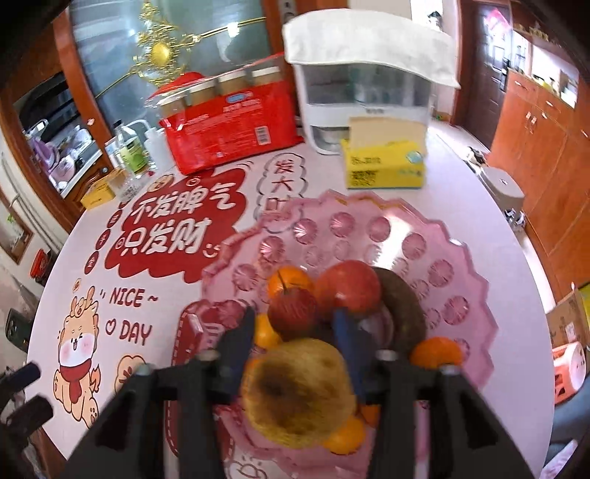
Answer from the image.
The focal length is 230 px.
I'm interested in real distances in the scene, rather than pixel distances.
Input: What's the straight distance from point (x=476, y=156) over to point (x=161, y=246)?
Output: 2355 mm.
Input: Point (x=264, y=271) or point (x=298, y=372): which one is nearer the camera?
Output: Point (x=298, y=372).
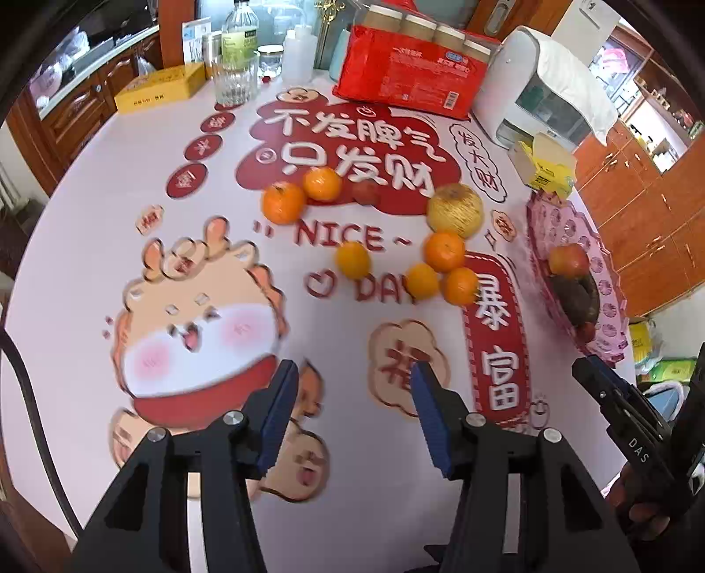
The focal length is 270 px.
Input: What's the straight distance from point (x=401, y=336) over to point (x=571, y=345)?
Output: 284 mm.
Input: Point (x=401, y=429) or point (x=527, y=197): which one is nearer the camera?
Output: Point (x=401, y=429).
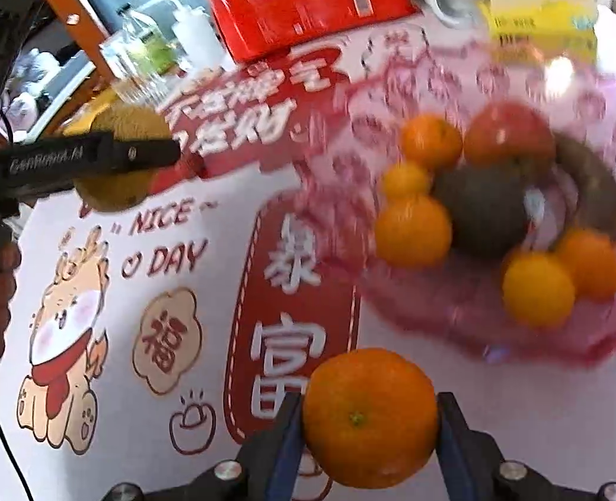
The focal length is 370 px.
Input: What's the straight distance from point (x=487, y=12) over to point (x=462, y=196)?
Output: 311 mm.
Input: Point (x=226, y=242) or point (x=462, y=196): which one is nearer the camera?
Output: Point (x=462, y=196).
